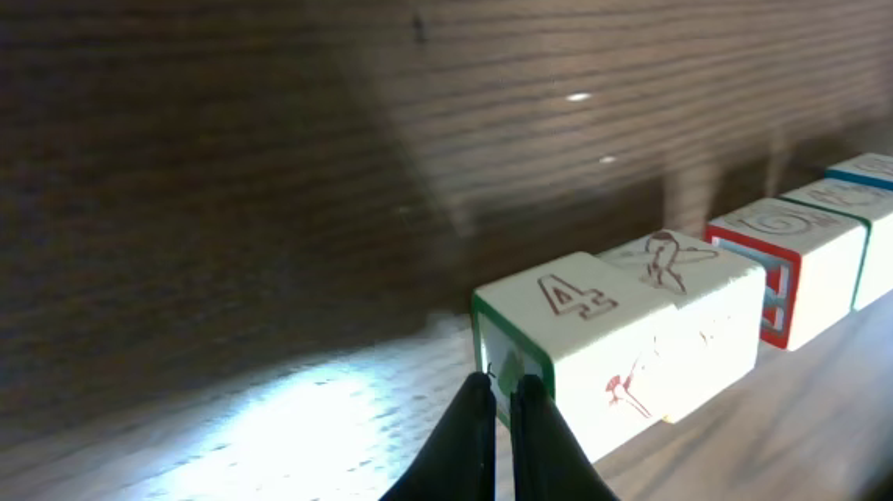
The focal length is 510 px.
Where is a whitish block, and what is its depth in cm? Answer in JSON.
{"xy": [578, 326], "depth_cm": 9.2}
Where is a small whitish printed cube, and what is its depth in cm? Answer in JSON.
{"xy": [803, 241], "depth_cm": 13.0}
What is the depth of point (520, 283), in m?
0.109
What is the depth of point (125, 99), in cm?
6.7
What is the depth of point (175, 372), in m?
0.081
